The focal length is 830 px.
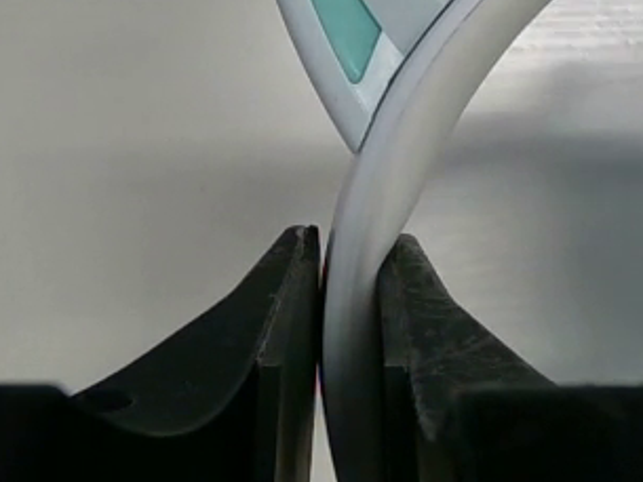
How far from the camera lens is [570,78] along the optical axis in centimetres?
24.8

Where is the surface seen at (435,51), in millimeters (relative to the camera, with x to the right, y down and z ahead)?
(17, -29, 122)

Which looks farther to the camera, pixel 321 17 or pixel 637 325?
pixel 637 325

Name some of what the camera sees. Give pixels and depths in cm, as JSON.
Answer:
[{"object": "pale headband", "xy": [431, 93], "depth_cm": 12.3}]

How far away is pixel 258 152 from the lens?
9.69 inches

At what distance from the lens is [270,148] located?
246 millimetres

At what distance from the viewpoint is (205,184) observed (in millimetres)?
246

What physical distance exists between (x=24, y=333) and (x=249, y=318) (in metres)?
0.161

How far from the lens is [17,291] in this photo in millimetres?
245

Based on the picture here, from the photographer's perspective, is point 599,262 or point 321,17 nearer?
point 321,17

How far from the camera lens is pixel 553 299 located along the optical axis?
0.248m

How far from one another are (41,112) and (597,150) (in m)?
0.168

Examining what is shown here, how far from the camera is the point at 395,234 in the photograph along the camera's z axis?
0.127 m

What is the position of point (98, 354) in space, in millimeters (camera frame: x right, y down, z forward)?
(-63, 32, 245)

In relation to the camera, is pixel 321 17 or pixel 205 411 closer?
pixel 205 411

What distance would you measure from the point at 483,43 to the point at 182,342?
0.064 m

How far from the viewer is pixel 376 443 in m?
0.126

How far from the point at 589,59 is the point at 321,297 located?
0.518 feet
